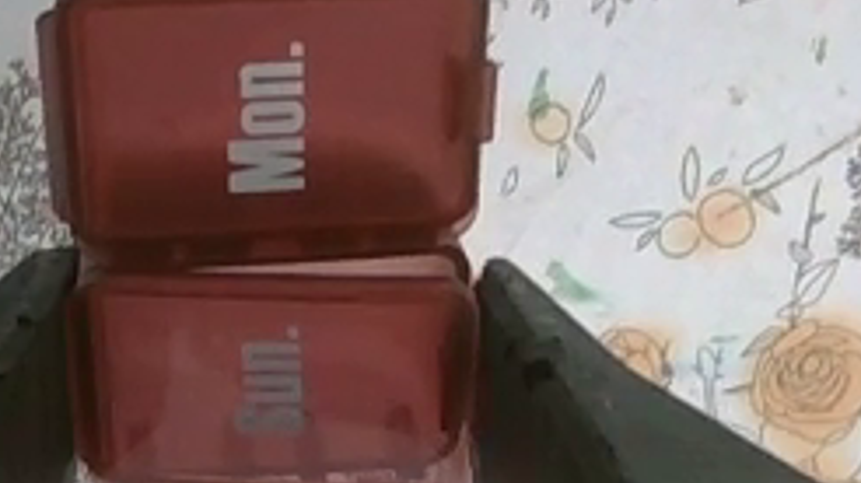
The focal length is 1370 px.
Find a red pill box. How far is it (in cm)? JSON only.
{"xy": [257, 120], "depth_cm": 12.1}
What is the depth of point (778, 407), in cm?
29.3
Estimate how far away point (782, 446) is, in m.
0.296
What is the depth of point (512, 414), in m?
0.115
